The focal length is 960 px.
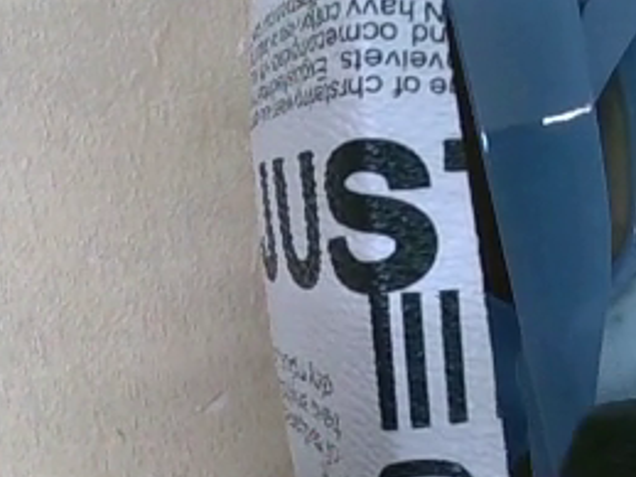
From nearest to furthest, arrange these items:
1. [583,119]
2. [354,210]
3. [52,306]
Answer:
[354,210]
[583,119]
[52,306]

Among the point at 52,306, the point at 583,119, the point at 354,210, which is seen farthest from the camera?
the point at 52,306

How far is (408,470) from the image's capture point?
3.91 inches

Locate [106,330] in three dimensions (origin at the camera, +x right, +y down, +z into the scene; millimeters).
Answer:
(-37, 16, 166)

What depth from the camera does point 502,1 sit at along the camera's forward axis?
0.141 metres

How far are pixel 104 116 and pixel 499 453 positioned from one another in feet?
0.320

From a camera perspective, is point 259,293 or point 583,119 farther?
point 259,293

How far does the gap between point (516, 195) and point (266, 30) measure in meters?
0.048

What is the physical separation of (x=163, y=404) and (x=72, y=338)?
20 millimetres

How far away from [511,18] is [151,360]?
0.268ft

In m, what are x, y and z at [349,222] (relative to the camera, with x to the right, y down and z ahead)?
(0.003, -0.001, 0.101)

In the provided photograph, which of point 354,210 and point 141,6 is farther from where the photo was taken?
point 141,6

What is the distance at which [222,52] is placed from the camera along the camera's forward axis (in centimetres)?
17.2

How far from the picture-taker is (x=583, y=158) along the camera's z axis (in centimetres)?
14.1

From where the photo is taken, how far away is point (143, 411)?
0.166 m

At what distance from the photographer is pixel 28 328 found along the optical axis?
16.3 cm

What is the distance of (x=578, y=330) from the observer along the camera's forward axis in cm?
14.1

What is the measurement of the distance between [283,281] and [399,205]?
0.063ft

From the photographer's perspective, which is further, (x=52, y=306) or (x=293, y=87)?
(x=52, y=306)

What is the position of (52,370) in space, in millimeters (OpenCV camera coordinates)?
(-46, 23, 164)

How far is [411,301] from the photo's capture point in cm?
10.0

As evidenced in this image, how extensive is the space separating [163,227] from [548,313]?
0.224ft

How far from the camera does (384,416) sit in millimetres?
100
